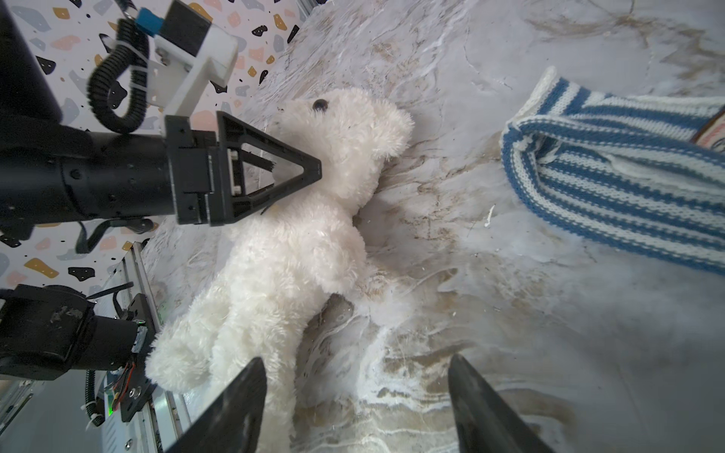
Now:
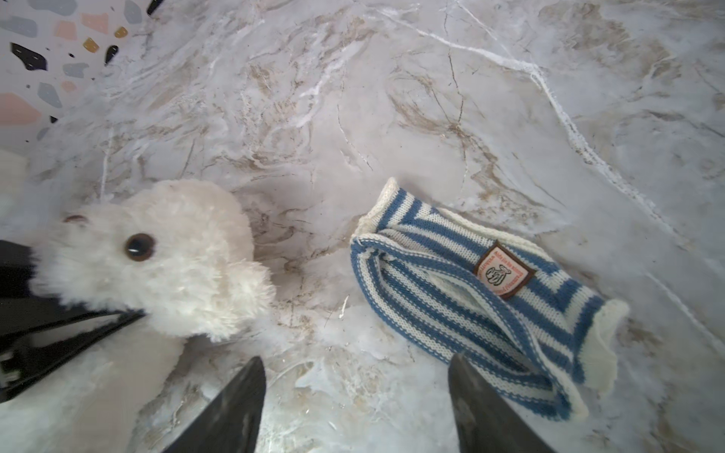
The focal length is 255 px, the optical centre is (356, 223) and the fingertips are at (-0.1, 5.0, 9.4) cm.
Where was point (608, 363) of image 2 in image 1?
out of view
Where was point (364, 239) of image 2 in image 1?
[522, 122]
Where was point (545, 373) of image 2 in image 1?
out of view
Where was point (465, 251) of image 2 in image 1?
[668, 129]
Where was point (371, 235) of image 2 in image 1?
[531, 118]
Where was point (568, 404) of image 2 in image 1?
out of view
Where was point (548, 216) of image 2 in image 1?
out of view
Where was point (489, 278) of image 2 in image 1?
[720, 151]
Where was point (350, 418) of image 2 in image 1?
[509, 321]
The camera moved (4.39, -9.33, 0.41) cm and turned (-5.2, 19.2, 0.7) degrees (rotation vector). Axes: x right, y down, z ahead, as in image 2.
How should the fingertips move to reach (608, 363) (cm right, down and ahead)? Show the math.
Match in image 1: out of view, so can't triangulate
Depth: about 15.1 cm
Right of the camera: about 14.9 cm
Down from the camera: about 7.8 cm
From the fingertips = (right, down, depth) - fingertips = (14.9, 7.8, 15.1) - (-0.1, 5.0, 9.4) = (15.0, 2.8, 5.7) cm
Is that point where the fingertips would close? no
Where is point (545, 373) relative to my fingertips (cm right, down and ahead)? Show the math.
Match in image 1: out of view, so can't triangulate
Depth: about 14.9 cm
Right of the camera: about 11.0 cm
Down from the camera: about 8.2 cm
From the fingertips = (right, down, depth) - fingertips = (11.0, 8.2, 14.9) - (-0.1, 5.0, 9.4) = (11.1, 3.2, 5.5) cm
Is that point where the fingertips would close? no
